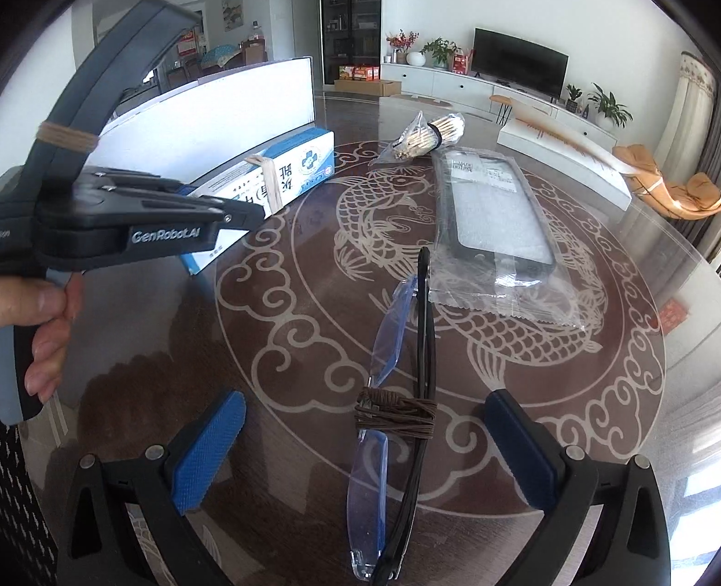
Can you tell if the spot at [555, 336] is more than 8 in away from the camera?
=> No.
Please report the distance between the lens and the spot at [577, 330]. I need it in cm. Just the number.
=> 13
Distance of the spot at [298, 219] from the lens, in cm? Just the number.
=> 19
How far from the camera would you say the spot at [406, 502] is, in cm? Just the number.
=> 8
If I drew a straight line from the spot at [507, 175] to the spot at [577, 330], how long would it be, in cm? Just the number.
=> 16
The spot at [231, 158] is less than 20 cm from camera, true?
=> No.
